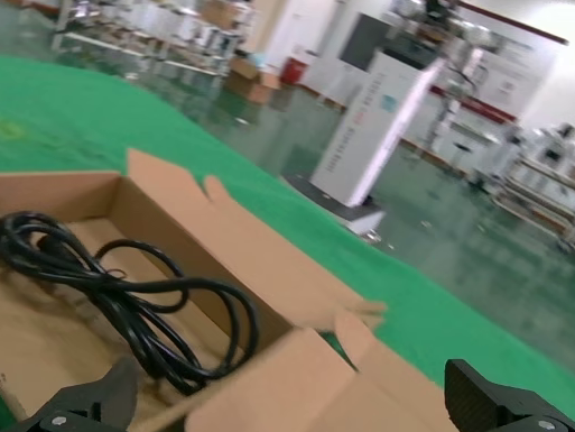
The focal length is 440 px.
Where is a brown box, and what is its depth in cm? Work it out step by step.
Pixel: (247, 80)
Edge pixels: (231, 71), (272, 92)
Apparent span = √((272 − 231)² + (92 − 71)²) = 46 px
Physical span ≈ 58.3 cm
Distance from the camera = focal length × physical span / apparent span = 440 × 58.3 / 46 = 557.7 cm
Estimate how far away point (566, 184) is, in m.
5.198
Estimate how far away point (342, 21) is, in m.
6.313
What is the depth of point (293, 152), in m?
4.203
